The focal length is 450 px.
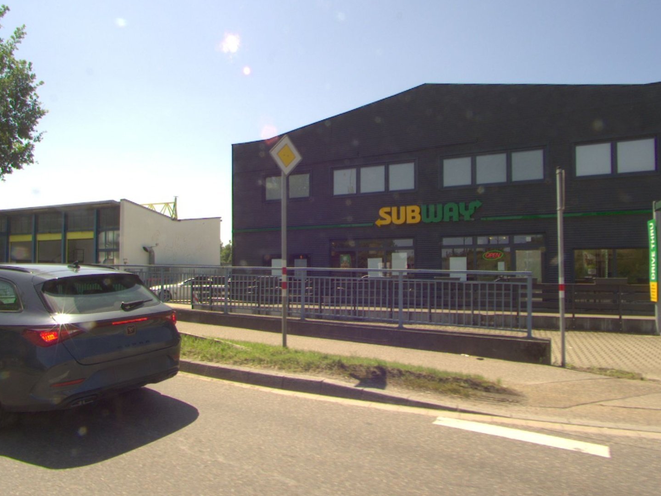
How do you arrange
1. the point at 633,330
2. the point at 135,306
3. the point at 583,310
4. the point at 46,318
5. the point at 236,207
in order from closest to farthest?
the point at 46,318
the point at 135,306
the point at 633,330
the point at 583,310
the point at 236,207

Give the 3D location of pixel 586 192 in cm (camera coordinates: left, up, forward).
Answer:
(-850, 175, 1532)

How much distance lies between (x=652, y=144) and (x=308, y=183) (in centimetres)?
1210

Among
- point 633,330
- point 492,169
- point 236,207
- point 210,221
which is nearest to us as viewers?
point 633,330

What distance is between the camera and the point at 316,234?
19.1 metres

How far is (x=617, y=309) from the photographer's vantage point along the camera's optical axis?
1231 cm

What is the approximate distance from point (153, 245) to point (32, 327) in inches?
1166

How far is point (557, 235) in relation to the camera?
15547mm

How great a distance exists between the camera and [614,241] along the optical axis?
49.1ft

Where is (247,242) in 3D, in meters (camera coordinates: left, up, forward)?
(3.80, 0.25, 20.38)

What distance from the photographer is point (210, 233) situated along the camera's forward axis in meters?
37.7

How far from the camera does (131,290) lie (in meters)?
4.42

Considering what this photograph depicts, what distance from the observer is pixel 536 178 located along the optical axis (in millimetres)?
16068

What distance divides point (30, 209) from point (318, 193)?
80.4 feet

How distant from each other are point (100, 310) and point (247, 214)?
1662cm

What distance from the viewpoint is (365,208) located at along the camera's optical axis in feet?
59.8

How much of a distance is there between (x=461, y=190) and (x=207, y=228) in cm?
2544

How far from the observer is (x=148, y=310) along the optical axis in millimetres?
4214

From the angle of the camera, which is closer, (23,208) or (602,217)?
(602,217)

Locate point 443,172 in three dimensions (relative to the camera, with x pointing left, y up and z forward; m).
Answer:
(-4.25, 2.76, 17.27)

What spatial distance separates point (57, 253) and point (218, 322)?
35.3 m

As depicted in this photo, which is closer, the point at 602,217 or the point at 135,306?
the point at 135,306

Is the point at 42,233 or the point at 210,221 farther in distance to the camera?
the point at 210,221
